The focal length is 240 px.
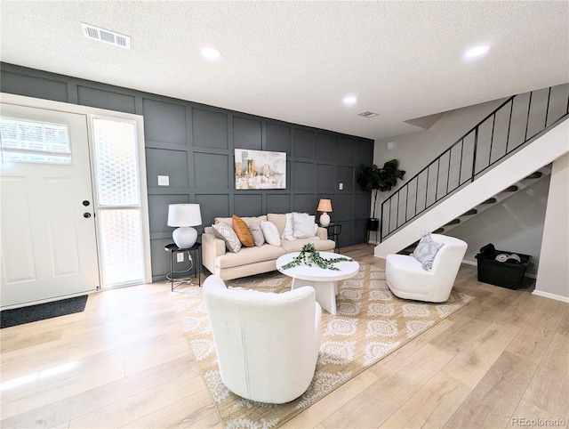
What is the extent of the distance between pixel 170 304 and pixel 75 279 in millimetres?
1265

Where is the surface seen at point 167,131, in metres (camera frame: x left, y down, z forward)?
(1.63, -1.16, 3.29)

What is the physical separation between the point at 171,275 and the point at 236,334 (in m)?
2.54

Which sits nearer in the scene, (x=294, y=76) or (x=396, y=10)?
(x=396, y=10)

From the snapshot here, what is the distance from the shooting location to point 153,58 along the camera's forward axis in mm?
2242

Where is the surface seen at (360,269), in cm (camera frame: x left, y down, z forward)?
(-128, 92, 397)

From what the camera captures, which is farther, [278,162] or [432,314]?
[278,162]

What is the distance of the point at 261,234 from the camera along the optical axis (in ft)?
12.0

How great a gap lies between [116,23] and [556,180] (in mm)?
4734

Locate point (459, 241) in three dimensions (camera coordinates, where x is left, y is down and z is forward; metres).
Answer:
(-1.97, 0.31, 2.66)

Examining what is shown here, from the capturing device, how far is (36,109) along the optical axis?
101 inches

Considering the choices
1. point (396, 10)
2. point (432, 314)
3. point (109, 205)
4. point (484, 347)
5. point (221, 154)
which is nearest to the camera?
point (396, 10)

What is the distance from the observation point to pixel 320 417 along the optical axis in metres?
1.36

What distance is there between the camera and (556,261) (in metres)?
2.87

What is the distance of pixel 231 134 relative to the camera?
150 inches

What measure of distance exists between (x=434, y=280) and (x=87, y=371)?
10.8ft

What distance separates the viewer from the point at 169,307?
2.65 meters

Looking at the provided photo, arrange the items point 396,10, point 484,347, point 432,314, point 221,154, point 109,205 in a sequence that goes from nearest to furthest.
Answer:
1. point 396,10
2. point 484,347
3. point 432,314
4. point 109,205
5. point 221,154

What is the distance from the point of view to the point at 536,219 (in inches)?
143

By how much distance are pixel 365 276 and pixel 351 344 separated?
1.76 metres

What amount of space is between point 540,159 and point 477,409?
2.96 m

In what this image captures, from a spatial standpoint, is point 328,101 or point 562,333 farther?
point 328,101

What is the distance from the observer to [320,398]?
1487mm
